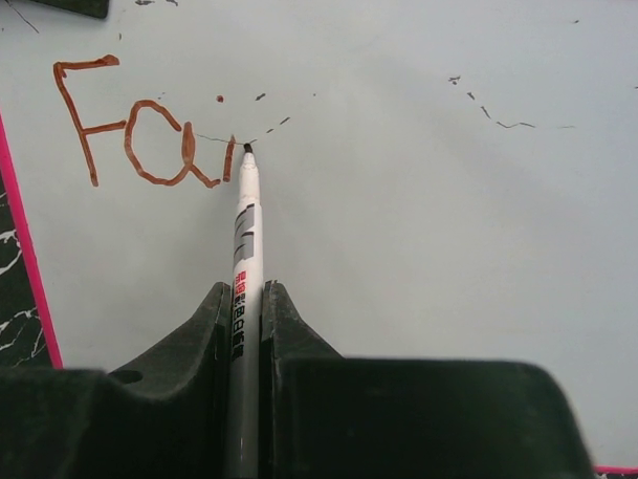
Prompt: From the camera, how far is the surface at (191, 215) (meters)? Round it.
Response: 0.21 m

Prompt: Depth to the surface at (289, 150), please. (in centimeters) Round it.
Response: 19 cm

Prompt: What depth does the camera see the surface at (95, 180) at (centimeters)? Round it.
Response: 20 cm

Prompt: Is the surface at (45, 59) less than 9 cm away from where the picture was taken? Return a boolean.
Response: False

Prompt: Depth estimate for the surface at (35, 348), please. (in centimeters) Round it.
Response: 32 cm

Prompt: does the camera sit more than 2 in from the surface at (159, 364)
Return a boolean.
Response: True

